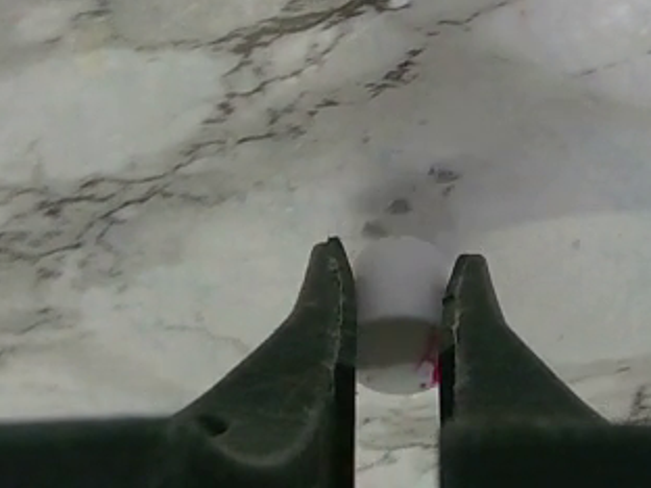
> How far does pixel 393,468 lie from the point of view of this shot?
20.7 centimeters
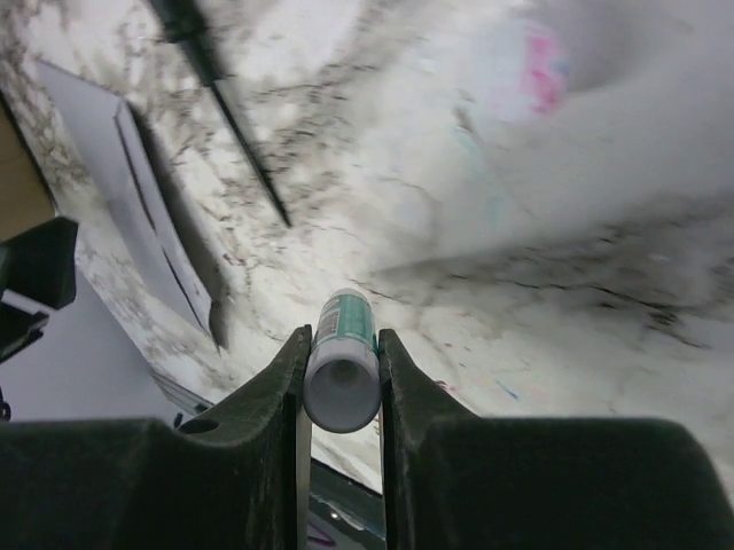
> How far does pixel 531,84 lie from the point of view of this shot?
10.4 centimeters
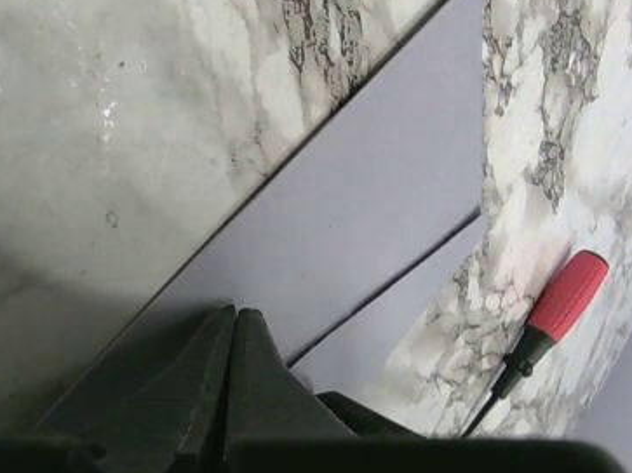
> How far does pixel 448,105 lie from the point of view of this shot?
20.2 centimeters
